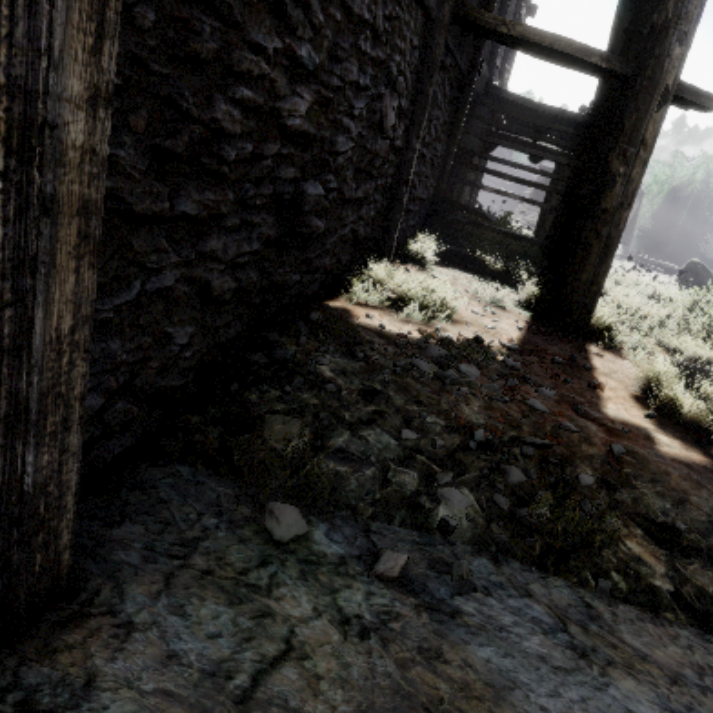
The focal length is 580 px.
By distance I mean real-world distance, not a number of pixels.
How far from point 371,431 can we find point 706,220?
4136 centimetres

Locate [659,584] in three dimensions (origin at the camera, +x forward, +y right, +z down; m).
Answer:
(2.49, 1.38, 1.04)

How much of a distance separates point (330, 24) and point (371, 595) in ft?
9.02

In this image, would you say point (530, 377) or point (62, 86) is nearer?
point (62, 86)

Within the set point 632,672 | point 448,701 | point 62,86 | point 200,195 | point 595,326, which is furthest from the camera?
point 595,326

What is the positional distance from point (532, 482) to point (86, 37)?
2545mm

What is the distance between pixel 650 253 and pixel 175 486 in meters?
41.5

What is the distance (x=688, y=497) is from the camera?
307cm

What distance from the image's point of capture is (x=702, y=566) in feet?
8.65

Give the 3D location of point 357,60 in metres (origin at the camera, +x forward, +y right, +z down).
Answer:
(3.62, 0.02, -1.78)

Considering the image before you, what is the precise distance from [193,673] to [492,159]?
8.70 metres

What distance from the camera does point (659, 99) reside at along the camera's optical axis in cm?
516

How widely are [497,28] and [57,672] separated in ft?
19.7

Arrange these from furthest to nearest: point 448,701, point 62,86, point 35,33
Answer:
point 448,701 > point 62,86 > point 35,33

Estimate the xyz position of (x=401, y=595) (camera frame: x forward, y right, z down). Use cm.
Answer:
(206, 17, 87)

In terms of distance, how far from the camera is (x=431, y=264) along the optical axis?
7.31 m

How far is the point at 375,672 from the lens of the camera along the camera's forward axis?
1.68 m

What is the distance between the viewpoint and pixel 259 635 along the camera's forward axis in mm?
1728

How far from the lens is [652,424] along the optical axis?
3902 millimetres

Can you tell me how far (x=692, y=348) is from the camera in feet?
20.6

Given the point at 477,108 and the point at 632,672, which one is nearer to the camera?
the point at 632,672

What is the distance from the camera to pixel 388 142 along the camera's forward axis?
4.81m
